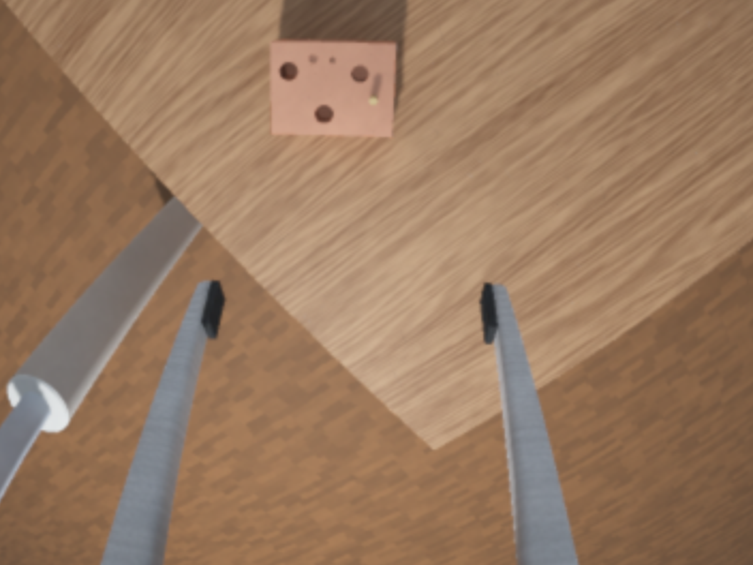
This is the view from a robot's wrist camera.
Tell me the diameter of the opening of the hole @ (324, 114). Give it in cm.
1.5 centimeters
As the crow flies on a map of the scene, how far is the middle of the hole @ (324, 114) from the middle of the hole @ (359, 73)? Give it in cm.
4.2 centimeters
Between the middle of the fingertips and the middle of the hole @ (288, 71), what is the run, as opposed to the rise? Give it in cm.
6.8 centimeters
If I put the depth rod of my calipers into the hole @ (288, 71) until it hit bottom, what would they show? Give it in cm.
2.7 centimeters
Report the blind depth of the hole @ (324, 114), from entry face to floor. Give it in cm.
2.1 centimeters
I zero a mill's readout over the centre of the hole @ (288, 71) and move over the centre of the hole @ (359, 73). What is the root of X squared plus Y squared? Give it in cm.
5.4 centimeters
